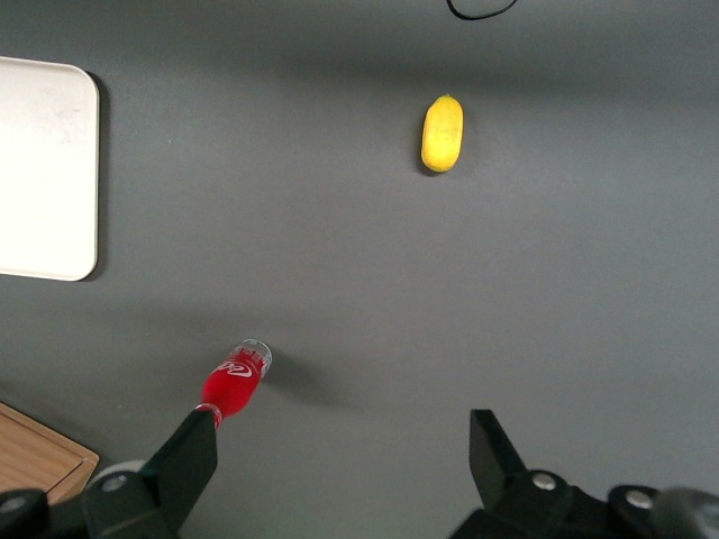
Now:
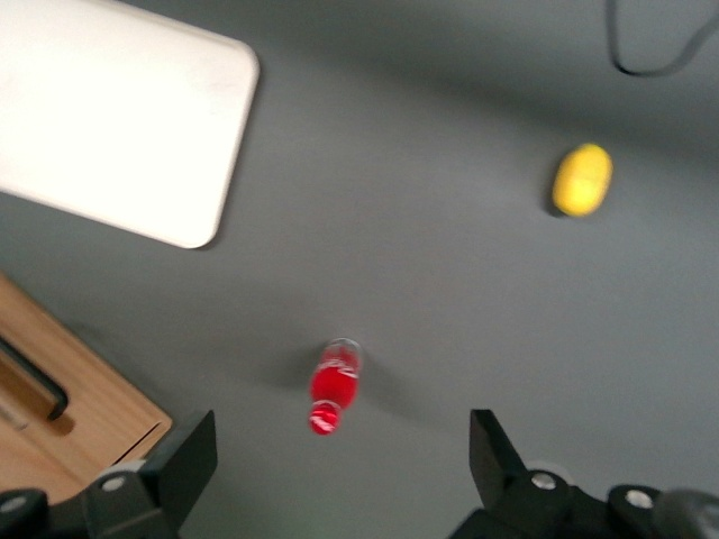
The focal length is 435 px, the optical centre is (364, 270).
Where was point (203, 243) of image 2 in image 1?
[88, 272]
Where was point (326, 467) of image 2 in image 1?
[263, 471]
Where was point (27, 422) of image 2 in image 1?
out of view
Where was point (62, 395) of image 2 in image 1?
out of view
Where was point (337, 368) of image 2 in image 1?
[227, 370]
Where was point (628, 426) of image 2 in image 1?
[553, 370]
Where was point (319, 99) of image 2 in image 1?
[168, 106]
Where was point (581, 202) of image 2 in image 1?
[445, 157]
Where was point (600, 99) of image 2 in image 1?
[446, 49]
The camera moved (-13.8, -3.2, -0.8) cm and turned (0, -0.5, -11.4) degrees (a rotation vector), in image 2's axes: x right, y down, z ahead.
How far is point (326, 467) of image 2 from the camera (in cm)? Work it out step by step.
Match in image 1: (263, 471)
Lens distortion: small
Corrected for the turn = (263, 471) rotated by (0, 0.5, 11.4) degrees = (229, 447)
Parallax in x = 229 - 326 = -97 px
Pixels from centre = 229 - 364 = -135 px
Depth = (focal length * move right - pixels from centre * move ahead) / parallax = (435 * (-13.8) - (-135) * (-0.8)) / (-97) = (-6003 - 108) / (-97) = -6111 / (-97) = 63.0 cm
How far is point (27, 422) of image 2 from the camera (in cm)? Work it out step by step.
Match in image 1: out of view, so can't triangulate
Depth ≈ 45.8 cm
